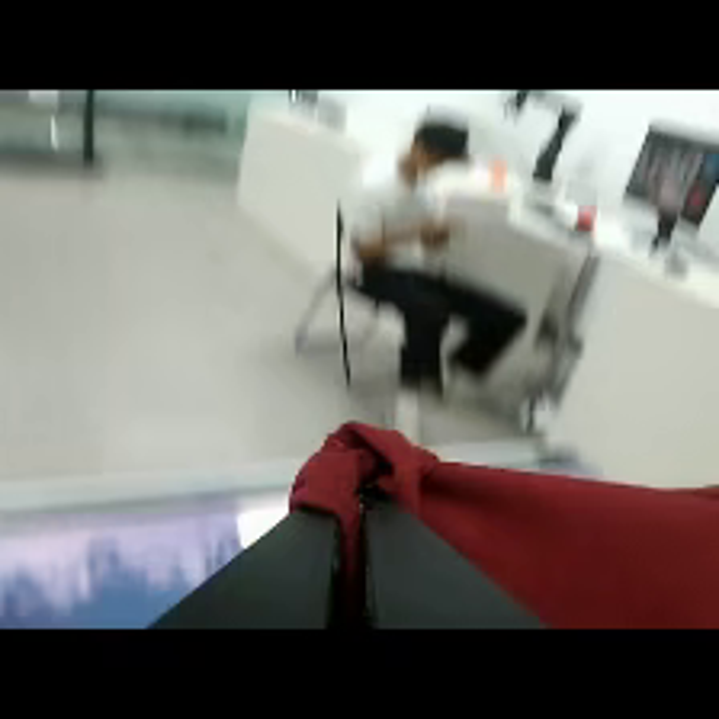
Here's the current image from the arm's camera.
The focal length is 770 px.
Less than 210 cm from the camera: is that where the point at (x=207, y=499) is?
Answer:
yes
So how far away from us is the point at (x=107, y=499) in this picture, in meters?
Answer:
1.058 m
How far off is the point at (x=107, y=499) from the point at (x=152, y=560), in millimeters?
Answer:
131 mm
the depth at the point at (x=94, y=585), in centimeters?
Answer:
91.8 cm
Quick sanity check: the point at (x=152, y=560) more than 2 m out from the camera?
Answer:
no
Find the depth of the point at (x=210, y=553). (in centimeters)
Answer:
100.8 cm
